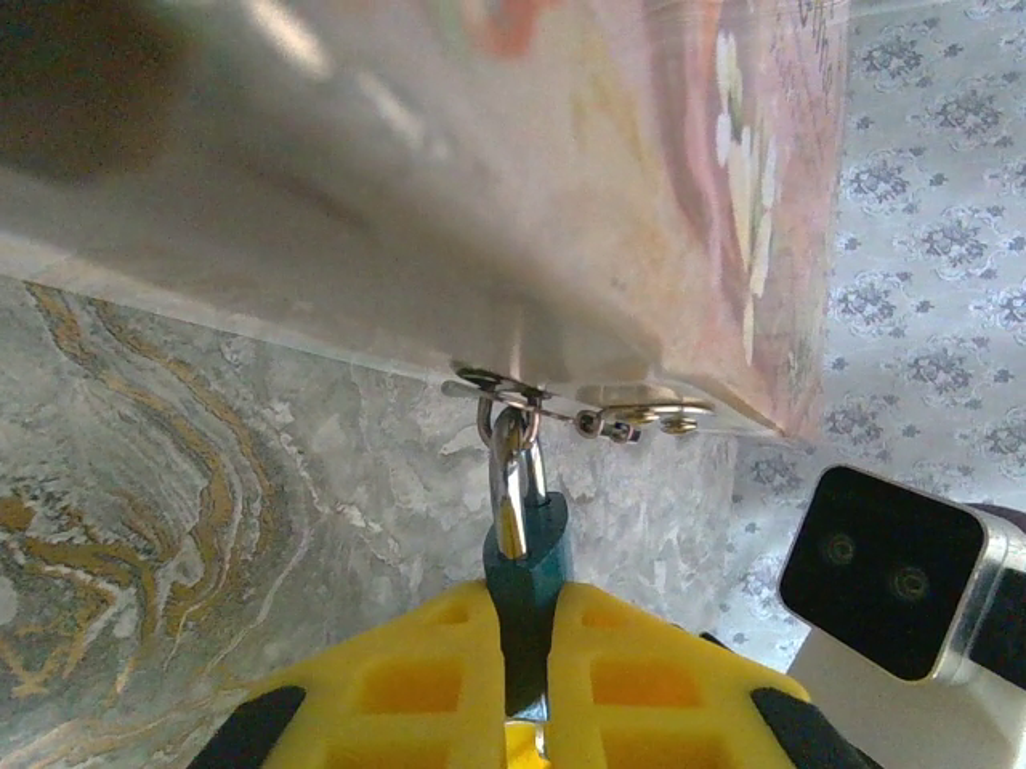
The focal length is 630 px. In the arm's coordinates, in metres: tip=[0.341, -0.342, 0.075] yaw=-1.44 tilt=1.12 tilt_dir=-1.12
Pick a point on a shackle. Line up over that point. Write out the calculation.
Shackle: pixel (510, 457)
Going straight down, the gripper lands at: (256, 547)
Gap right in the image ≈ 0.000 m
Gap up in the image ≈ 0.025 m
Image right, in the arm's axes = (cos(yaw), sin(yaw)) = (cos(-1.44), sin(-1.44)) = (0.130, -0.991)
Image up, in the arm's axes = (-sin(yaw), cos(yaw)) = (0.991, 0.130)
Move = gap right × image right + gap up × image up = 0.000 × (0.130, -0.991) + 0.025 × (0.991, 0.130) = (0.025, 0.003) m
Target = tip + move = (0.341, -0.342) + (0.025, 0.003) = (0.366, -0.339) m
Distance to move = √(0.025² + 0.003²) = 0.025 m
Lined up before the move (within 0.02 m)? 0.025 ≥ 0.02, so no
